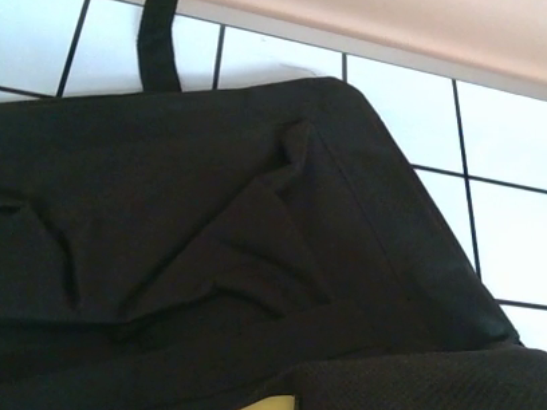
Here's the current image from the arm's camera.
(1) What's the camera depth reading for pixel (398, 60)? Tell me briefly.
Solution: 0.450 metres or so.
(2) I'd like to know which is nearer the camera: pixel (366, 66) or pixel (247, 118). Tell me briefly.
Solution: Pixel (247, 118).
(3) How far does the camera sit from pixel (27, 47)? Tell me briefly.
Solution: Looks like 0.368 metres.
(4) Determine whether pixel (114, 150) or pixel (335, 22) is closer to the camera. Tell me briefly.
Solution: pixel (114, 150)
(5) Say the depth of pixel (91, 320). Tell me briefly.
Solution: Roughly 0.283 metres.
(6) Compute the norm of the vector from pixel (398, 60) to pixel (335, 22). Tell me briefly.
Solution: I'd say 0.062 metres.
